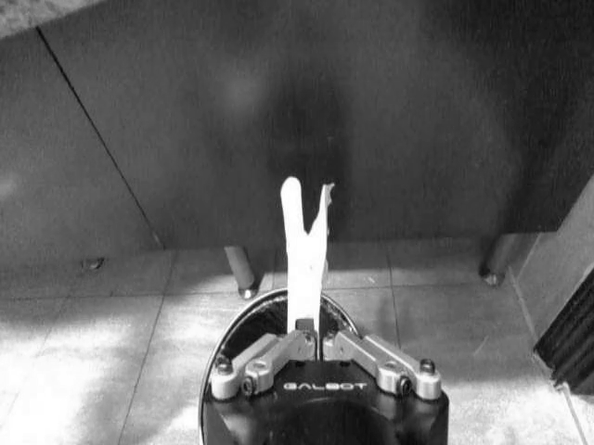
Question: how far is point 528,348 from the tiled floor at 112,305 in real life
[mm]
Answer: 1050 mm

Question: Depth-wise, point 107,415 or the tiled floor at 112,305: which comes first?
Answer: point 107,415

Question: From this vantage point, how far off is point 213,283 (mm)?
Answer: 849 mm

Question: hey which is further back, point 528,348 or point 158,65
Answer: point 528,348

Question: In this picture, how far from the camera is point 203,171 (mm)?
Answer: 518 mm

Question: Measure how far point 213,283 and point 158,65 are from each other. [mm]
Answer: 523 mm

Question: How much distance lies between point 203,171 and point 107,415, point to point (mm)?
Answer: 522 mm

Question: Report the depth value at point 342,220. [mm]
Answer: 571 mm

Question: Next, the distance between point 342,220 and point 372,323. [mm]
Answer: 264 mm

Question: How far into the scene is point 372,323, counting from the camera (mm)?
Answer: 734 mm

